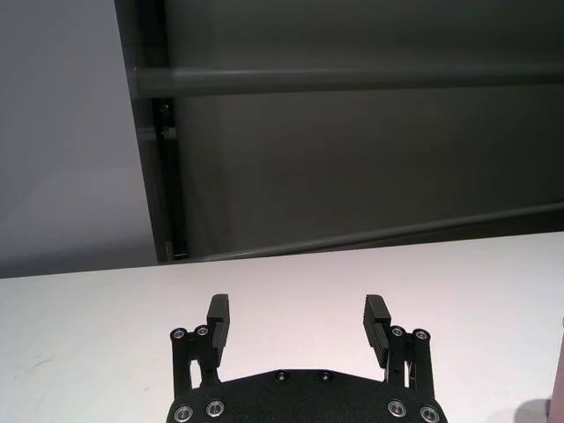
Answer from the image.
### From this vantage point, how far off is pixel x=61, y=136? No need to be exact.
42 cm, roughly.

### From the camera, how far is pixel x=471, y=176? No need to be exact.
Roughly 108 cm from the viewpoint.

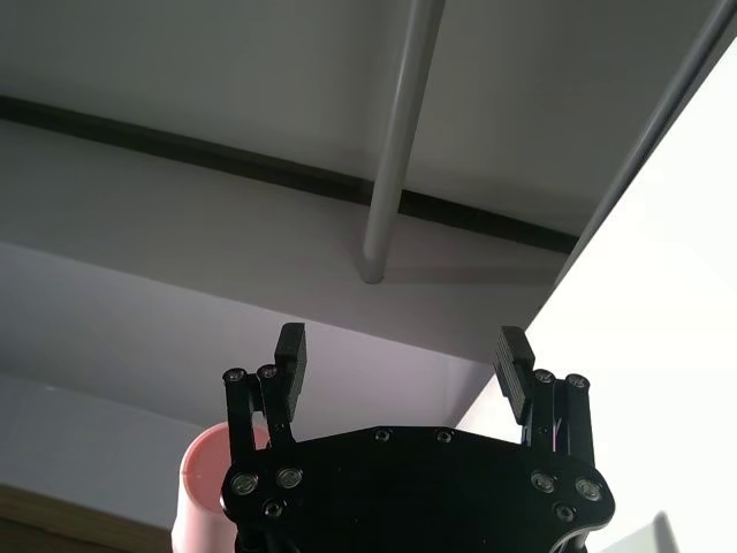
### From this vantage point, how far off is pixel x=156, y=207? No need to be exact.
92 cm, roughly.

### From the camera, how far is pixel x=676, y=437? No need to be exact.
Roughly 27 cm from the viewpoint.

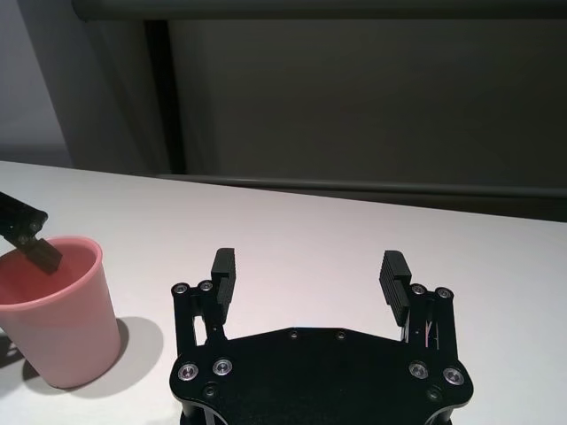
### From this vantage point, how far off is pixel x=330, y=364? No need to be exact.
11 cm, roughly.

### From the camera, how far is pixel x=438, y=387? No need to be exact.
Roughly 10 cm from the viewpoint.

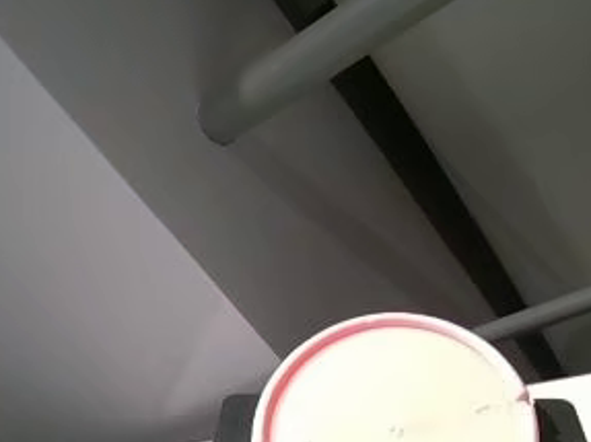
### From this vantage point, how far off is pixel x=458, y=163? No need to be exact.
101 cm, roughly.

### From the camera, how far is pixel x=585, y=208? No need to be exact.
Roughly 96 cm from the viewpoint.

